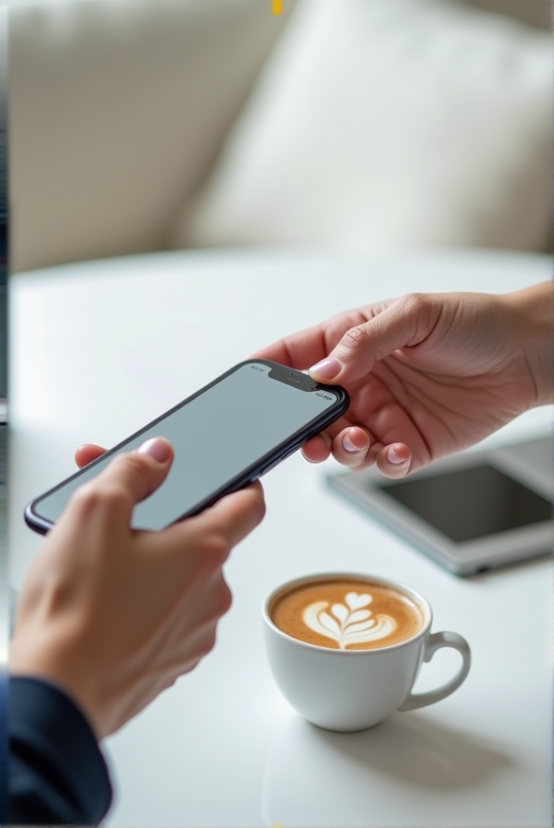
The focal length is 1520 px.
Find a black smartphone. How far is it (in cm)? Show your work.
Location: (216, 442)
Edge pixels: (32, 528), (340, 386)
Size in pixels = √((340 − 32)² + (528 − 386)²) = 339 px
Physical size ≈ 15.9 cm
Distance = focal length × physical size / size in pixels = 1520 × 15.9 / 339 = 71.3 cm
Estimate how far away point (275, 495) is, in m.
0.96
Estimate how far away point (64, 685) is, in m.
0.58
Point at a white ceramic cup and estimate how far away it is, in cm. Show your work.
Location: (359, 670)
Edge pixels: (271, 668), (468, 668)
Size in pixels = 468 − 271 = 197 px
Physical size ≈ 9.1 cm
Distance = focal length × physical size / size in pixels = 1520 × 9.1 / 197 = 70.2 cm
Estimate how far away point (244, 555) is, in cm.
88.7
